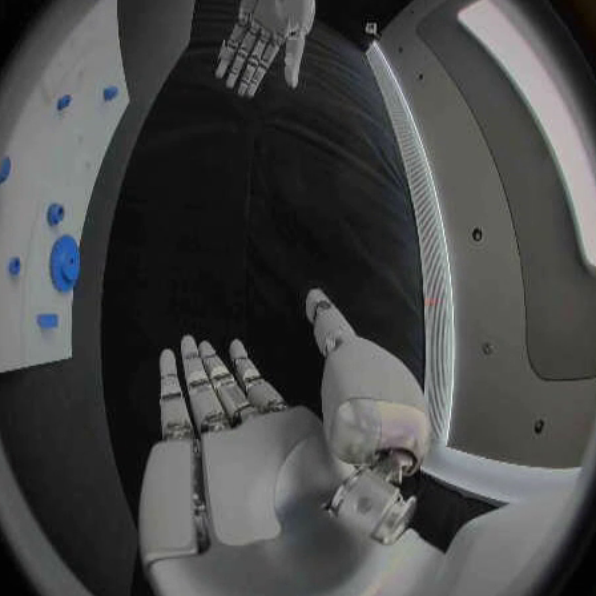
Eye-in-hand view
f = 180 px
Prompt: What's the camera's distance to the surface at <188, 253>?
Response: The depth is 55.3 centimeters.

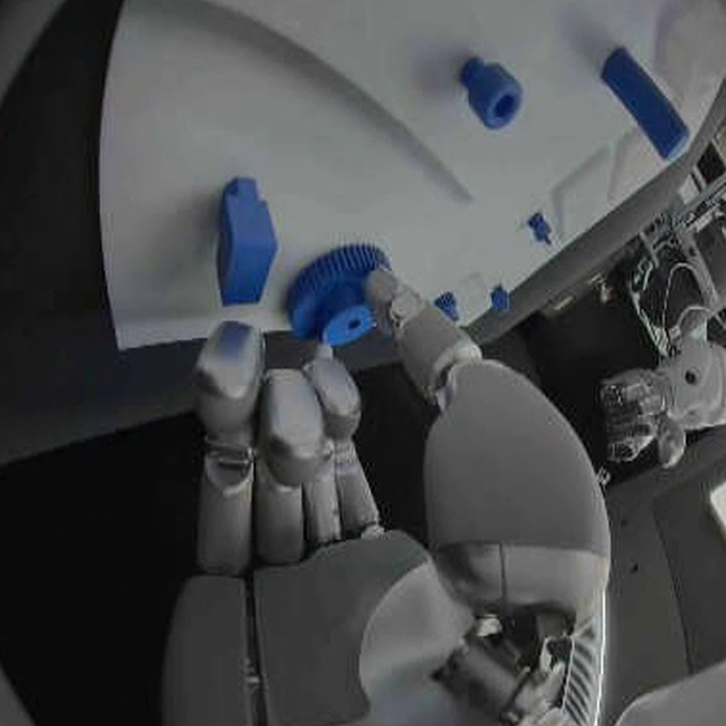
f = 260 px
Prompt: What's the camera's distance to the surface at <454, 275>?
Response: The depth is 19.9 centimeters.

